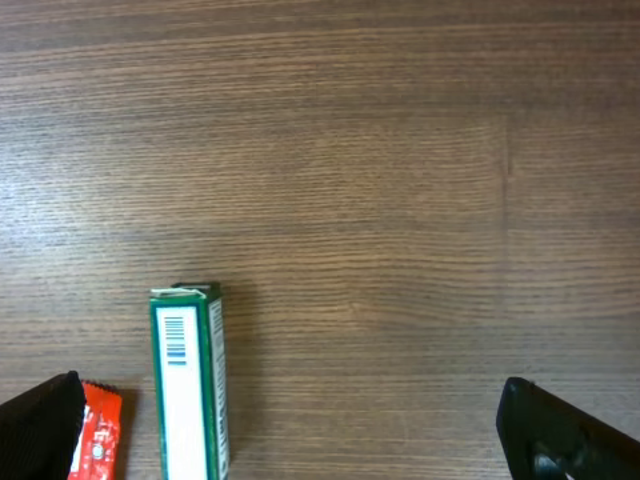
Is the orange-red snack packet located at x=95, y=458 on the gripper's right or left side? left
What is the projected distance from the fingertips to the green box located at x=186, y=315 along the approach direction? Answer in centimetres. 8.4
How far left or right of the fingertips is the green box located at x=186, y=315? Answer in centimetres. left 4.5
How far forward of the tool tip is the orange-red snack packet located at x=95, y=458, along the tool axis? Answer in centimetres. 7.6
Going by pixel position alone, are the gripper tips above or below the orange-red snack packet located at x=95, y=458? above
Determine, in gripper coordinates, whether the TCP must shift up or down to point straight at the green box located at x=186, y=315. down
